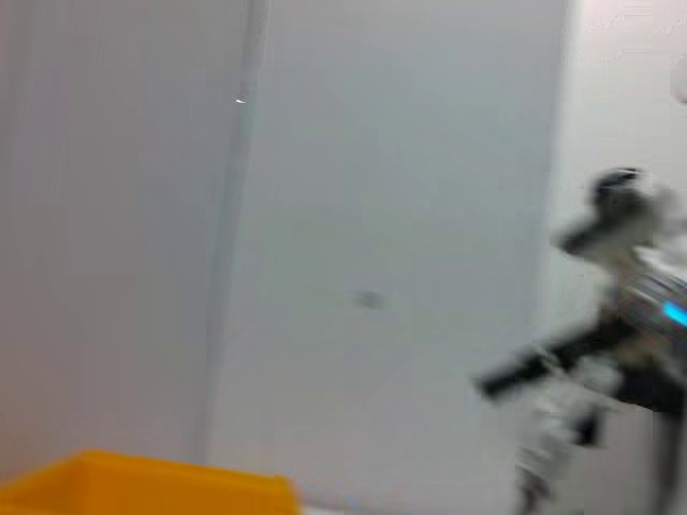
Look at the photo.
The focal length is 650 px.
**Question:** In this image, is the point at (258, 29) over 2000 mm away from the camera?
(1) No
(2) Yes
**Answer:** (1)

**Question:** The point at (609, 474) — depth?
(1) 4100 mm
(2) 1168 mm
(3) 2188 mm
**Answer:** (3)

**Question:** Order the point at (162, 165) and the point at (574, 487) by distance to the camera: which is closest?
(1) the point at (574, 487)
(2) the point at (162, 165)
**Answer:** (2)

**Question:** How much distance separates the camera from the point at (585, 490)?
(1) 2216 mm
(2) 3346 mm
(3) 1467 mm
(4) 971 mm
**Answer:** (1)

**Question:** How do the point at (41, 368) and the point at (233, 247) compare, which is closer to the camera?
(1) the point at (41, 368)
(2) the point at (233, 247)
**Answer:** (1)

**Question:** Any idea how far the point at (162, 165) is from the point at (258, 29)?
(1) 146 mm
(2) 292 mm
(3) 582 mm
**Answer:** (2)

